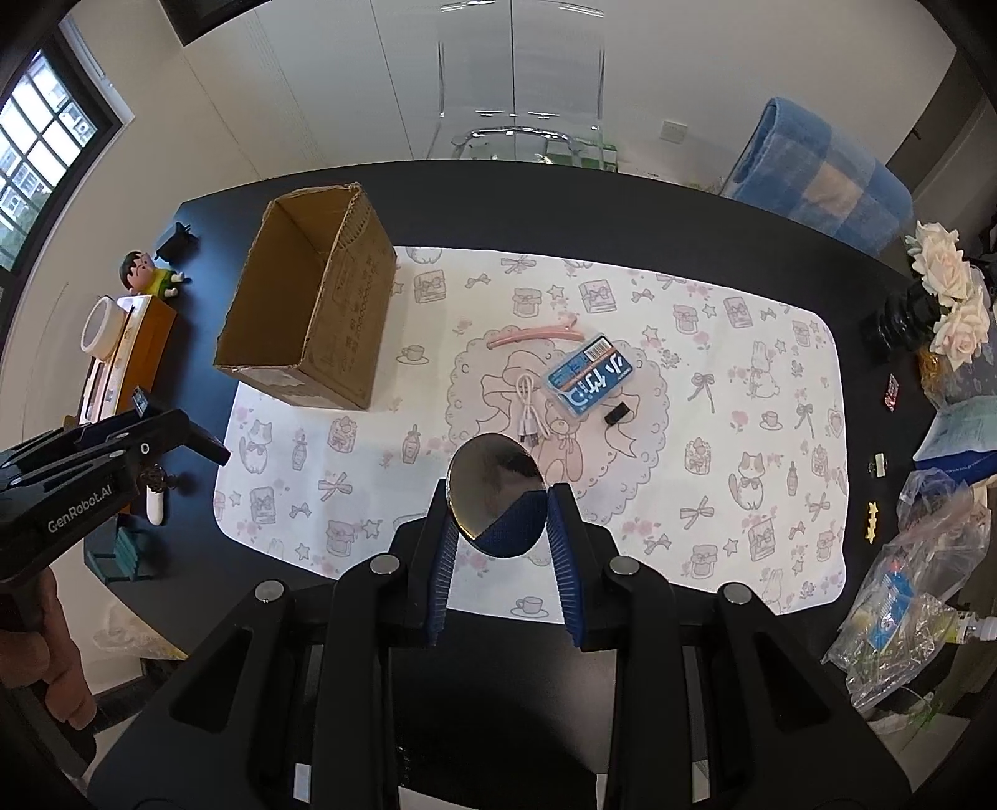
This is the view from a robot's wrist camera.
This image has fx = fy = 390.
Q1. If the fingers spread to 2.8 centimetres, is the blue packet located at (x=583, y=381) narrow enough for them? Write 1 for yes and 0 for no.
A1. 0

Q2. With the cardboard box located at (x=313, y=356) as the reference, is the blue packet to its left or right in the image?
A2. right

